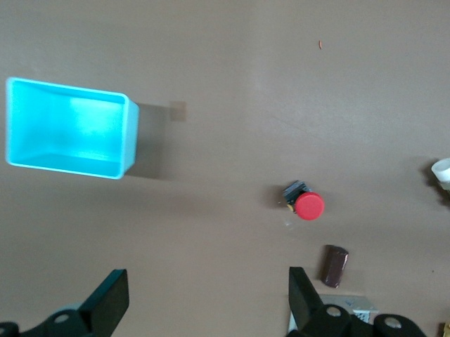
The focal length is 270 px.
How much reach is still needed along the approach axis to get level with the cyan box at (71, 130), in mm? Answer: 249 mm
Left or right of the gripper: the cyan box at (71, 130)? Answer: Left
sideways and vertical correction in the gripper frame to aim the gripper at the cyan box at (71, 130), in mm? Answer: Left: 223 mm / up: 103 mm
